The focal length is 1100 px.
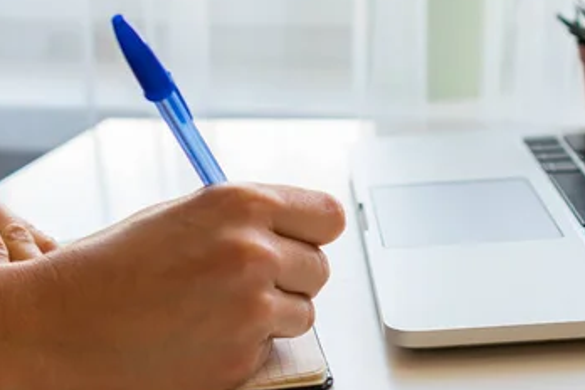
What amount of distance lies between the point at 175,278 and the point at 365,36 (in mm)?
1090

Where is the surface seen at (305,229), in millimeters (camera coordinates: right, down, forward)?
(7, 18, 570)

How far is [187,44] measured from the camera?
1.61 meters

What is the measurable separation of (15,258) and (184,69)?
101 centimetres

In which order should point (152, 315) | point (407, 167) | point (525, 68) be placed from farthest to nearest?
point (525, 68) → point (407, 167) → point (152, 315)

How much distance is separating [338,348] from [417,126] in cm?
59

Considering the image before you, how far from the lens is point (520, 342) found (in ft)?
1.89

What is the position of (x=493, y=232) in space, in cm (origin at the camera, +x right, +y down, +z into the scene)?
(13, 2, 70)

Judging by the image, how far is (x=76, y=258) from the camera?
530mm

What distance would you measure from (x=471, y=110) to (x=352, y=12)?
22cm

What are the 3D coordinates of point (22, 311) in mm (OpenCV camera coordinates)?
(-125, 54, 516)

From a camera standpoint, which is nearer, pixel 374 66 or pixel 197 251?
pixel 197 251

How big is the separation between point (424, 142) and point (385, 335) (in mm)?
379

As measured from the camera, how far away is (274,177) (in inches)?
36.9

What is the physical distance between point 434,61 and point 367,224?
85cm

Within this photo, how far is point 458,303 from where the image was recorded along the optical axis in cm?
59

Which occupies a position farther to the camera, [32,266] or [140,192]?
[140,192]

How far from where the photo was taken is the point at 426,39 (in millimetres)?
1543

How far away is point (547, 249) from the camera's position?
2.16 ft

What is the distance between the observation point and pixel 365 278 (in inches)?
27.3

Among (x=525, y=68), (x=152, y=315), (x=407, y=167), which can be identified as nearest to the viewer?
(x=152, y=315)

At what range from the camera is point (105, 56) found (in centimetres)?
170

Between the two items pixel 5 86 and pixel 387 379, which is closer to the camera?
pixel 387 379
